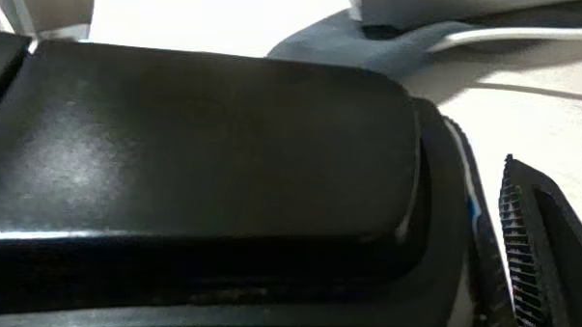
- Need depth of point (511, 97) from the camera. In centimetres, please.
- about 45.9 cm
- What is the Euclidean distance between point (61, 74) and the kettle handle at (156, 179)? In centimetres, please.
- about 2.1 cm
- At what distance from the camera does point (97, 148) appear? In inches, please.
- about 2.6 in
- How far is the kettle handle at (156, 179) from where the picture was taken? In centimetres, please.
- about 6.2 cm
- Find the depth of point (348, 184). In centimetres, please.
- about 6.2 cm
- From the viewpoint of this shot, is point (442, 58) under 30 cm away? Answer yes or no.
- no
